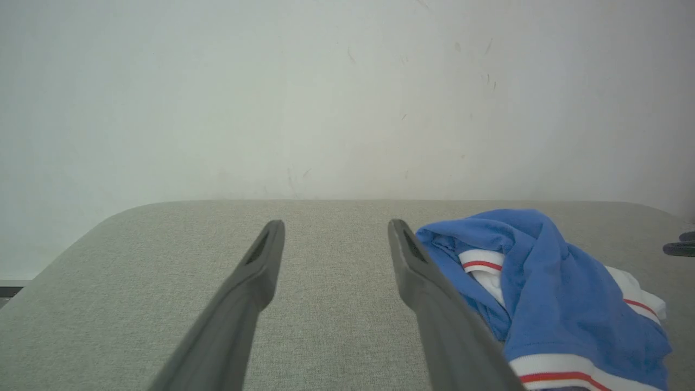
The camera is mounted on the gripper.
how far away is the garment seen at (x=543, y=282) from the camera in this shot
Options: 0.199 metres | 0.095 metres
0.199 metres
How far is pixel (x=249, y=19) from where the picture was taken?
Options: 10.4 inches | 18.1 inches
18.1 inches
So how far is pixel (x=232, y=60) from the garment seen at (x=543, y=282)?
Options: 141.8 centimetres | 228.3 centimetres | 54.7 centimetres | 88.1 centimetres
54.7 centimetres
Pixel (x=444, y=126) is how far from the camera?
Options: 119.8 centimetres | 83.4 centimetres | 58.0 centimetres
58.0 centimetres
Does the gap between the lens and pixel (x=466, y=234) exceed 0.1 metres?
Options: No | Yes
Yes
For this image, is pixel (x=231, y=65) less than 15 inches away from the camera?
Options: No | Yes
No
